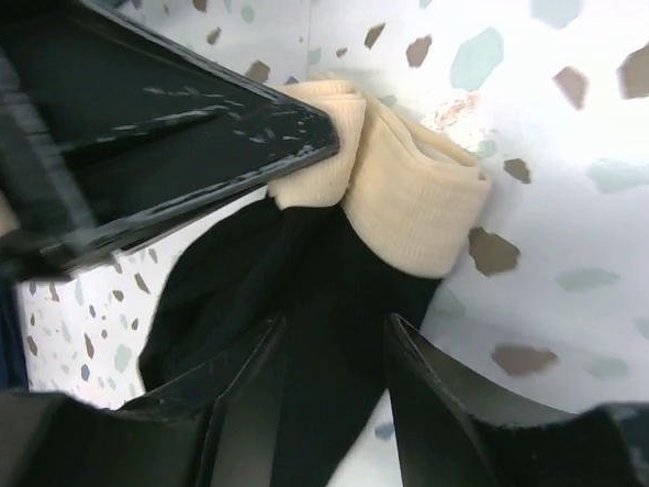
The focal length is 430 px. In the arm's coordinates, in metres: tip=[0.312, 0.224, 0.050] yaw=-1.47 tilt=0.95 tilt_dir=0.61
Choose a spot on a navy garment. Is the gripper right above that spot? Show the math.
Navy garment: pixel (0, 345)
Spot straight below the gripper: (375, 310)
Gap right in the picture ≈ -0.379 m
Gap up in the picture ≈ -0.069 m
Picture right, in the arm's axes = (cos(yaw), sin(yaw)) = (cos(-1.47), sin(-1.47)) = (0.101, -0.995)
Picture up, in the arm's axes = (-sin(yaw), cos(yaw)) = (0.995, 0.101)
Move = gap right * picture right + gap up * picture up = -0.379 * (0.101, -0.995) + (-0.069) * (0.995, 0.101) = (-0.107, 0.370) m
New position = tip + move = (0.312, 0.224) + (-0.107, 0.370) = (0.205, 0.594) m
Distance to move = sqrt((-0.107)^2 + 0.370^2) = 0.385 m
Lined up (within 0.02 m)? 0.385 >= 0.02, so no
